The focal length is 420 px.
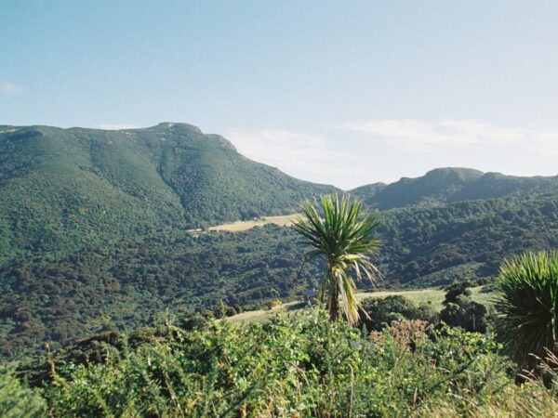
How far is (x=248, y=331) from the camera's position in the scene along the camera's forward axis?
16.4 ft

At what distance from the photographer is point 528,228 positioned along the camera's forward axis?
78.2m

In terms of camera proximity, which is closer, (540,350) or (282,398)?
(282,398)

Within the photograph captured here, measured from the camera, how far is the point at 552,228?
2972 inches

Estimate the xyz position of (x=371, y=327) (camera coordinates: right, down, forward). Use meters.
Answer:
(5.75, 7.36, 26.19)

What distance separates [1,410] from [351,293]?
835cm

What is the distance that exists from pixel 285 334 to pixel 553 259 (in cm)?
644

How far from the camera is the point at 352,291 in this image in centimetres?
1022

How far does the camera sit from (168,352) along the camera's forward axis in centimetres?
405

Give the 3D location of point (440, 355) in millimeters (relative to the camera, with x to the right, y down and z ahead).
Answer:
(2093, 1900, 5469)

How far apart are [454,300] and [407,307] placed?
3701 millimetres

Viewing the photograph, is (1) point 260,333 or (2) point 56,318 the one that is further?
(2) point 56,318

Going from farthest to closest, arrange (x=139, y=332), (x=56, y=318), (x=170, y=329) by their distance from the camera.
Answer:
(x=56, y=318) > (x=139, y=332) > (x=170, y=329)

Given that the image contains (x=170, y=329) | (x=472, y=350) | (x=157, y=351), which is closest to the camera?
(x=157, y=351)

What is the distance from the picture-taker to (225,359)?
3891 millimetres

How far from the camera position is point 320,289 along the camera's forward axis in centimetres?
977

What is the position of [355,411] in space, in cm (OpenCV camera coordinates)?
(57, 151, 314)

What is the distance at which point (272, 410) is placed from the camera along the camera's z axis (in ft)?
10.2

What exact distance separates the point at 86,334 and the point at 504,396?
78028 mm

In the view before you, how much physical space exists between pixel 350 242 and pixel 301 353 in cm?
604

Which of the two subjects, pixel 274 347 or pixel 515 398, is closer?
pixel 515 398

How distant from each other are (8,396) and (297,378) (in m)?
2.11

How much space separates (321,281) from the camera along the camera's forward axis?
9938 millimetres
